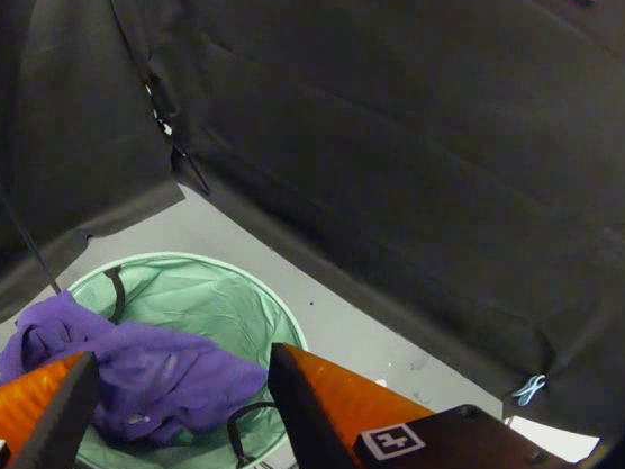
What depth does the camera see the spot at (28, 95) at (centimetres)? Digits only.
=> 62.2
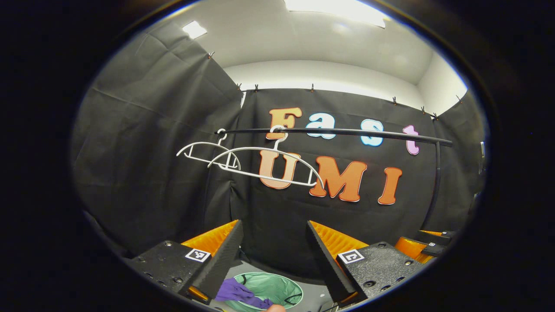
What depth does the camera see the spot at (352, 193) at (centimetres)? Digits only.
=> 79.5
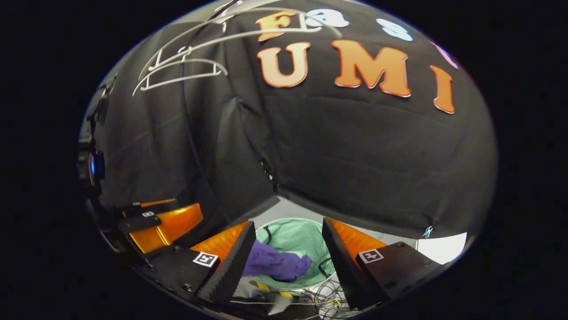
What depth does the camera see the spot at (385, 127) at (centimetres)? Digits only.
=> 55.3
